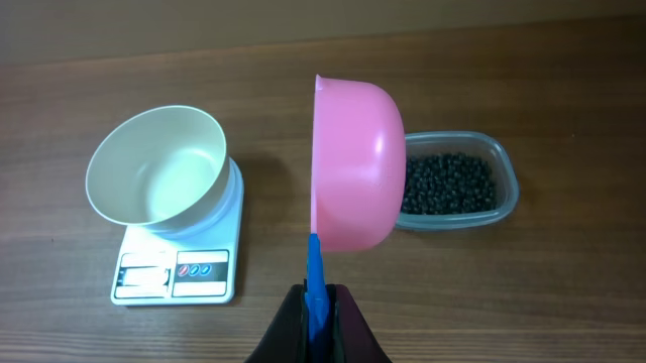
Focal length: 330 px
Q1. Let me know the depth of point (74, 313).
A1. 40.4cm

Q2. In three-dimensional space, how far apart are point (271, 276) and point (600, 189)?
A2. 44.3cm

Q3. How far back from the lens is point (600, 189)?
A3. 42.6cm

Q4. Is distance camera to point (494, 258) smaller than 80cm? (yes/no)
A4. yes

Q5. Is distance camera to point (478, 241) smaller than 17cm? (yes/no)
A5. no

Q6. How far from point (278, 233) is point (478, 241)?
A6. 25.5cm

Q7. Identify the one closer to the camera: point (503, 319) or point (278, 233).
A7. point (503, 319)

Q8. Point (271, 276) is how far from the camera?
A8. 40.6cm

